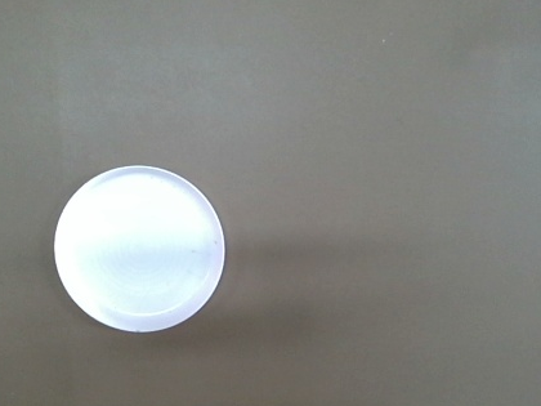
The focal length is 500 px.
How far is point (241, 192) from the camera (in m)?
0.56
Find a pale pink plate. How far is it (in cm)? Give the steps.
Position in the image: (139, 248)
Endpoints: (54, 248), (224, 248)
Apparent span = 224 - 54 = 170 px
True span ≈ 18.7 cm
Distance = focal length × true span / apparent span = 500 × 18.7 / 170 = 55.0 cm
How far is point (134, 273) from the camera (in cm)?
56.6
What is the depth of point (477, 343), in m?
0.61
